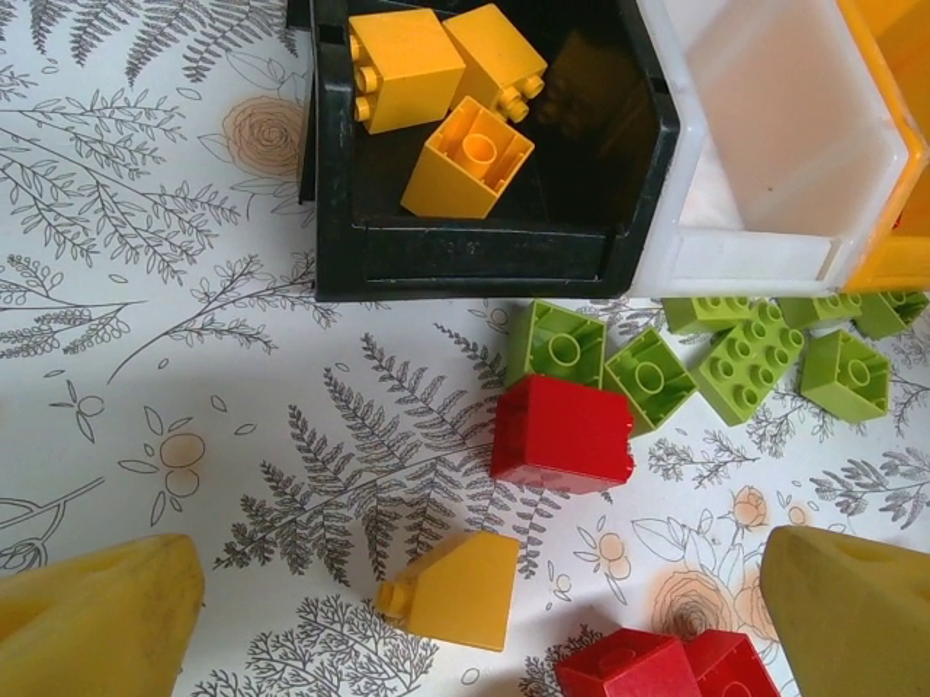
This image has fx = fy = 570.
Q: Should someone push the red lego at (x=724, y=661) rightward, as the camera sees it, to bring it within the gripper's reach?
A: no
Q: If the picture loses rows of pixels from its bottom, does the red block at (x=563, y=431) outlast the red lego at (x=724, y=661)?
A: yes
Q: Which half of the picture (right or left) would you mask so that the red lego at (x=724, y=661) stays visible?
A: left
